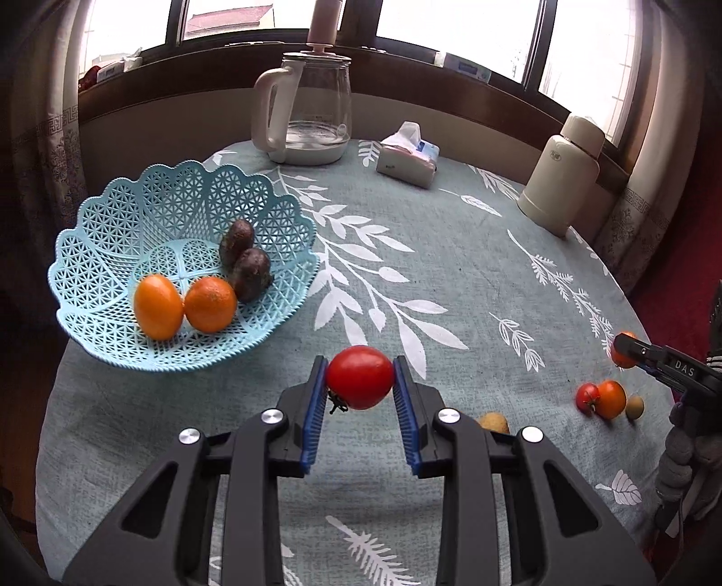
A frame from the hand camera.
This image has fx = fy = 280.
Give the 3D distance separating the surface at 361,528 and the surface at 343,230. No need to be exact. 270 millimeters
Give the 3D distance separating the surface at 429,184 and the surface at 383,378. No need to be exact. 391 millimeters
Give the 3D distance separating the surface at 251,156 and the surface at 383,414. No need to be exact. 429 millimeters
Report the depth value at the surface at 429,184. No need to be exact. 417 millimeters
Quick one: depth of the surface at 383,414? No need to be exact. 167 millimeters
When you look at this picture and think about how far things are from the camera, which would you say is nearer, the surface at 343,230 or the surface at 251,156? the surface at 343,230
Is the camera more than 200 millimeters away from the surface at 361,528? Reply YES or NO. NO
